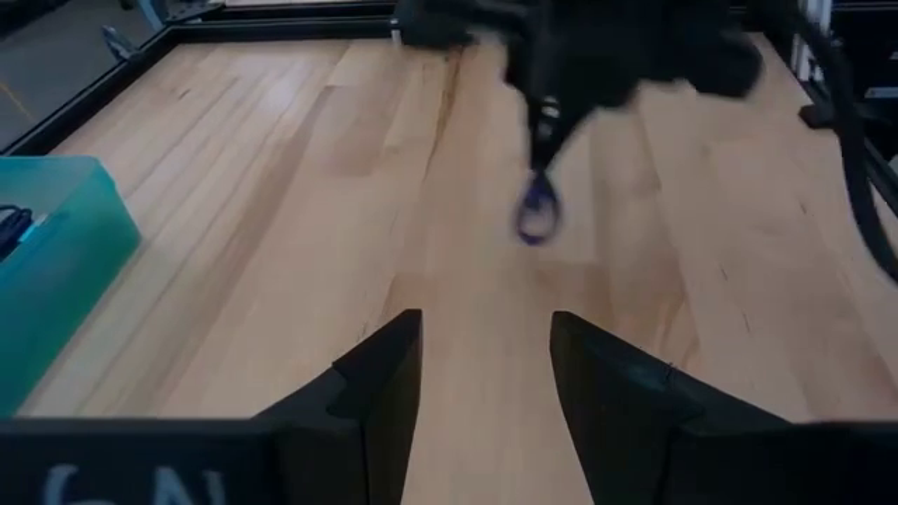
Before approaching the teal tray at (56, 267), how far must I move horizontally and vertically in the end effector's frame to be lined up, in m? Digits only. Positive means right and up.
[-0.257, -0.045]
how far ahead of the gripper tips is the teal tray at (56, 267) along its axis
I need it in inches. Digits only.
6.4
